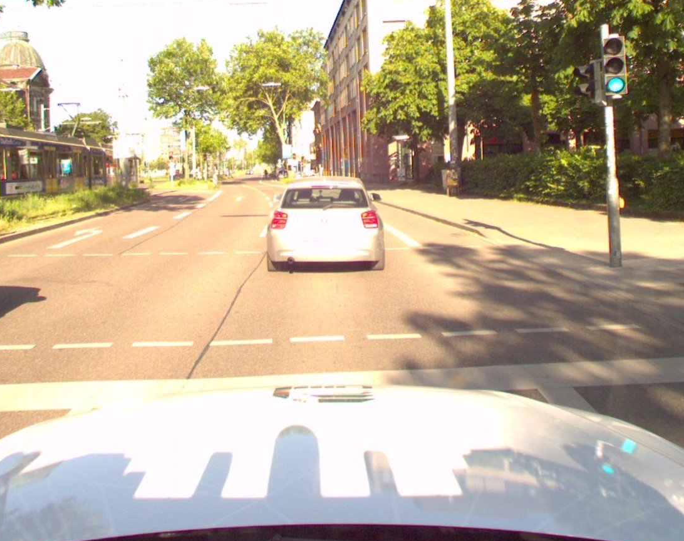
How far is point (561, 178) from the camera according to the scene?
18.8 metres

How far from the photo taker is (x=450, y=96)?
2692cm

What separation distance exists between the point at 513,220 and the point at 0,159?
61.1 feet

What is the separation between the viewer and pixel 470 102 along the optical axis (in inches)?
1140

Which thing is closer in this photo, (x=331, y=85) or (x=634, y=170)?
(x=634, y=170)

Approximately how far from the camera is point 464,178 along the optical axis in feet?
95.1

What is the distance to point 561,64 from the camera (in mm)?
16344

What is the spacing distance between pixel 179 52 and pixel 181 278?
4913cm

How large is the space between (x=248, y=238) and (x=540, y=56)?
1445cm

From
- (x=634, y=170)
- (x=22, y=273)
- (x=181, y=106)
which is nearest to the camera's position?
(x=22, y=273)

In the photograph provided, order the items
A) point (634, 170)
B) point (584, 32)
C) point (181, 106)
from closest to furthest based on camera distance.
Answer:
1. point (584, 32)
2. point (634, 170)
3. point (181, 106)

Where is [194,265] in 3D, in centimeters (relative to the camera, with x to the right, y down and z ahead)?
(-249, -12, 1026)

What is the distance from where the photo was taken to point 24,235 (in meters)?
14.1

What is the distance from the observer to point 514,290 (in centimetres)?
789

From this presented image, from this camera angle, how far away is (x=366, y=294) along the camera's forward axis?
787 centimetres

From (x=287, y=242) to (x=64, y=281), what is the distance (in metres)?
3.44

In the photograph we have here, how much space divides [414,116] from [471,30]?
5.51 meters

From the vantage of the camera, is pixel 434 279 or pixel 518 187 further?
pixel 518 187

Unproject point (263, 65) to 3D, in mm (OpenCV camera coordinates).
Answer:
(-9160, -23340, 67120)

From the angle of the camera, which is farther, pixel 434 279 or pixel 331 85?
pixel 331 85

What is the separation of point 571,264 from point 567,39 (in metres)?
8.32

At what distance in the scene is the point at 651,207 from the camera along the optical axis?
47.9 feet

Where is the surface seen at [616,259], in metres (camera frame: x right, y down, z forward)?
(3.96, -0.21, 9.11)
